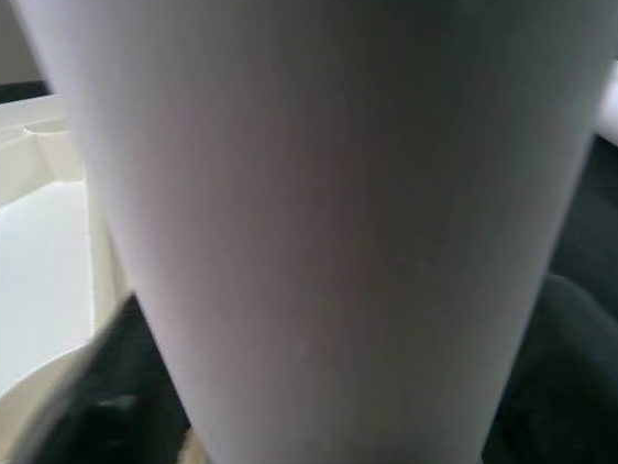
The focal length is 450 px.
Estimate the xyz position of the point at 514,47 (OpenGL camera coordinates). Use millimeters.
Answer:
(19, 17, -41)

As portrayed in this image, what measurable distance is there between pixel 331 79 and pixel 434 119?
0.035 feet

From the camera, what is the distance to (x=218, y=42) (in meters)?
0.040

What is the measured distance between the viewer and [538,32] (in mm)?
41

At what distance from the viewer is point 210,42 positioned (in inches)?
1.59

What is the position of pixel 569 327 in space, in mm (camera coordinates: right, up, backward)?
(38, -14, -66)

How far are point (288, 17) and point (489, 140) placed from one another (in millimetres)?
23

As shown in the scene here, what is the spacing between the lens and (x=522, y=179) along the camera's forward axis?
48 millimetres

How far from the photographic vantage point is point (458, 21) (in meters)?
0.039

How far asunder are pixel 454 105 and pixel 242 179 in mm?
22

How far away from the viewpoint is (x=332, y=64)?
41 mm

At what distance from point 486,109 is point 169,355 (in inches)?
1.98

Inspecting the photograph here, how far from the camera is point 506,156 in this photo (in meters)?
0.046

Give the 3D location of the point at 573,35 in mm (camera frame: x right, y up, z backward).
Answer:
(25, 19, -42)

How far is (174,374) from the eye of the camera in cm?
6.4

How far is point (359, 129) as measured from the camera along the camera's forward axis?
0.043 m
